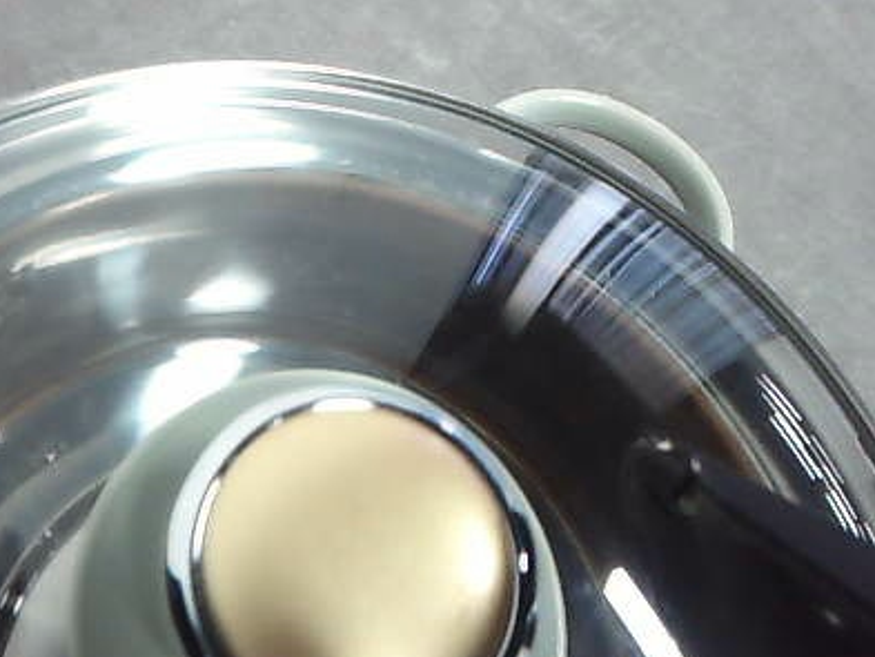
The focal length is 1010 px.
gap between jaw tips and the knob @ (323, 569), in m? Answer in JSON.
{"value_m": 0.015}
